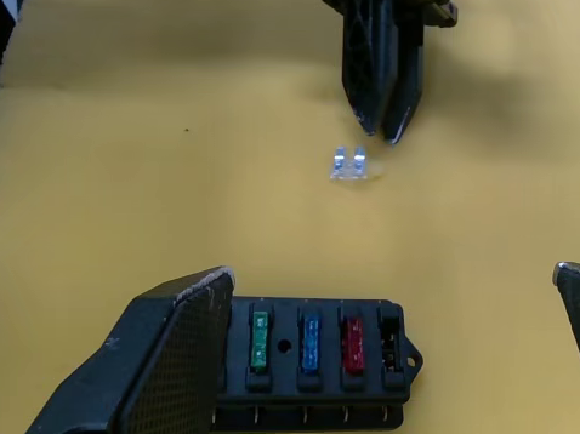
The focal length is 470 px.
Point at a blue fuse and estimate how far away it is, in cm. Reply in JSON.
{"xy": [311, 338], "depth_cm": 17.2}
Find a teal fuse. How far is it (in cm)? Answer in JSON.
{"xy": [260, 325], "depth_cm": 17.1}
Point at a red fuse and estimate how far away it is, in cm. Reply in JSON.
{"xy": [354, 325], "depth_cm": 17.7}
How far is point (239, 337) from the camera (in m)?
0.17
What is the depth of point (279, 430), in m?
0.17
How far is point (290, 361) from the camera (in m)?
0.17
